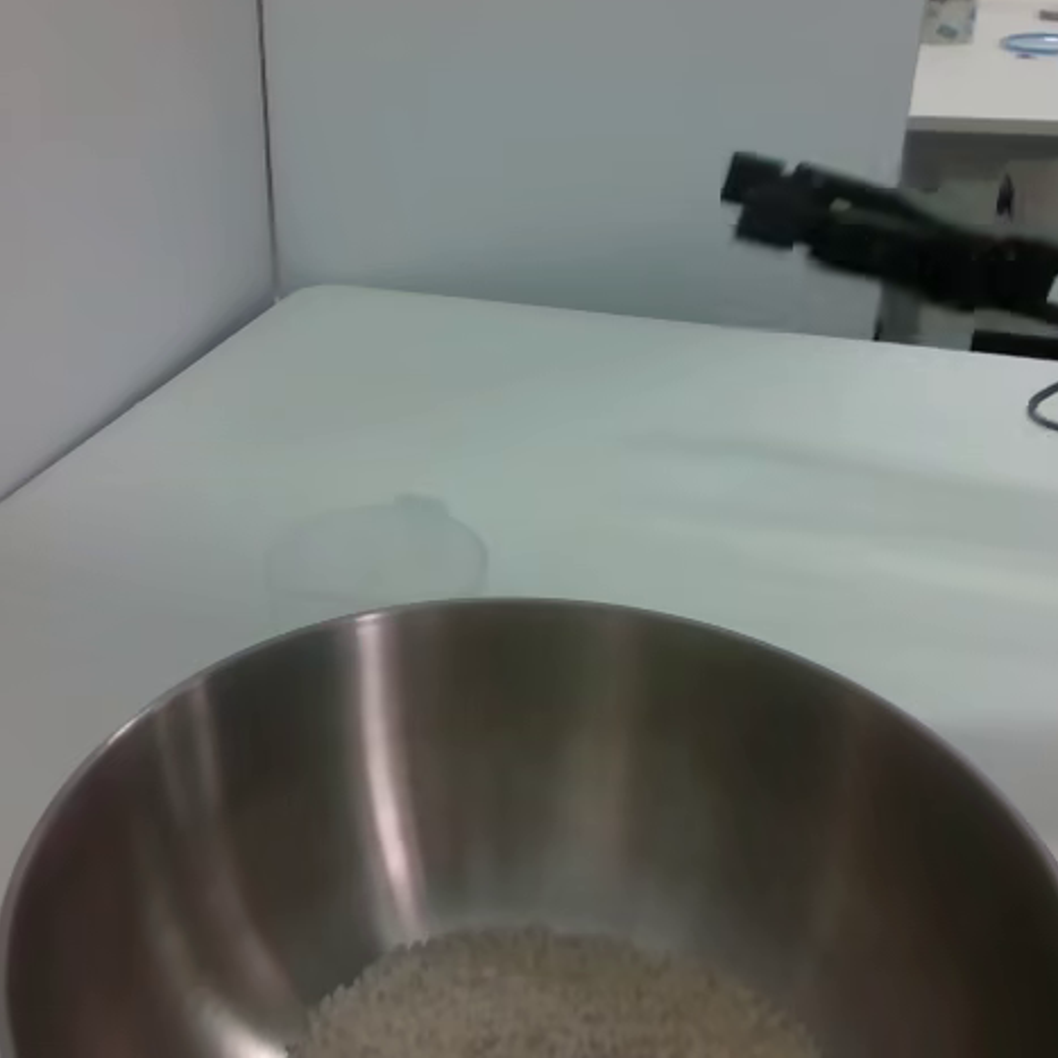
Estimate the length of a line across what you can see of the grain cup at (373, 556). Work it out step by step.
Actual size ≈ 9.5 cm
Opposite edges: (266, 576), (478, 538)
Size in the image = √((478 − 266)² + (576 − 538)²) = 215 px
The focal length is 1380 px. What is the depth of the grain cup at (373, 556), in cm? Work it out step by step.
Depth = focal length × actual size ÷ size in the image = 1380 × 9.5 ÷ 215 = 61.0 cm
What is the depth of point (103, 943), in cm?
31.5
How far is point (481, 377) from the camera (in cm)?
76.9
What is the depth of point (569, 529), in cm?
61.2
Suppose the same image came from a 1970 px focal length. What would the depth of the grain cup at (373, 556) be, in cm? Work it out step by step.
Depth = focal length × actual size ÷ size in the image = 1970 × 9.5 ÷ 215 = 87.0 cm
